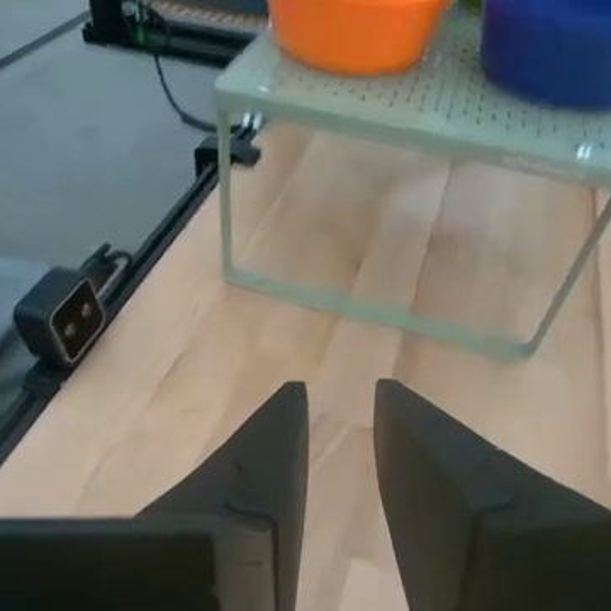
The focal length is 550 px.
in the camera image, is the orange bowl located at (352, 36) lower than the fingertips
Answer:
no
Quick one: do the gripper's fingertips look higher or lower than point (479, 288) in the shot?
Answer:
lower
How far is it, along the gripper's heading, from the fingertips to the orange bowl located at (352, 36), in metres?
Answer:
approx. 0.251 metres
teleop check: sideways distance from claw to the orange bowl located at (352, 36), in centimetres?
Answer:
2.3 centimetres right
